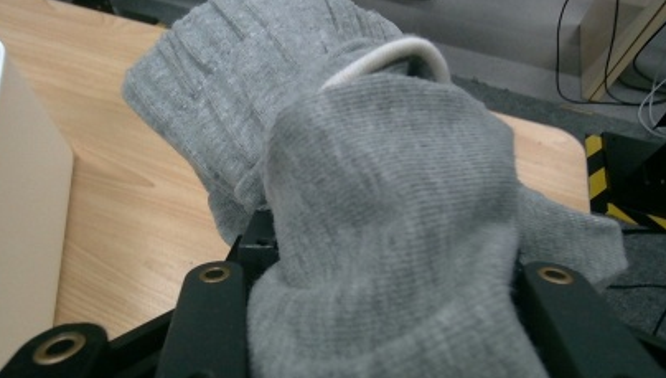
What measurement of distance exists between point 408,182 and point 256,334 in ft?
0.125

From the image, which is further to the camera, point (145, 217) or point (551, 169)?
point (551, 169)

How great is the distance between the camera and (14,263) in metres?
0.175

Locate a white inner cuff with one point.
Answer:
[379,60]

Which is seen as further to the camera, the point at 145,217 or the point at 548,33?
the point at 548,33

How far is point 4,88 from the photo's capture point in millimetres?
192

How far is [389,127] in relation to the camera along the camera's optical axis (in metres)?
0.071

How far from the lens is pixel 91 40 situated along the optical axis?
1.251 feet

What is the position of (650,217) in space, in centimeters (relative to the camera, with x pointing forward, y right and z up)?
(98.1, 87.0, -7.7)

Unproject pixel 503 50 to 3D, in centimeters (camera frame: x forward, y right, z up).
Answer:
(145.6, 69.4, 56.4)

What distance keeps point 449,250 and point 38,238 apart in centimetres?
23.5

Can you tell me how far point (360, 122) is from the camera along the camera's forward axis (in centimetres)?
7.0

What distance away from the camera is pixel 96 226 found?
0.807ft

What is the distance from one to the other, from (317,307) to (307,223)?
1.7 centimetres

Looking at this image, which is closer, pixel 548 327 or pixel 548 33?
pixel 548 327

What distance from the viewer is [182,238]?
243mm

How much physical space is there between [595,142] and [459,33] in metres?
0.711

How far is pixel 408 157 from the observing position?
68mm
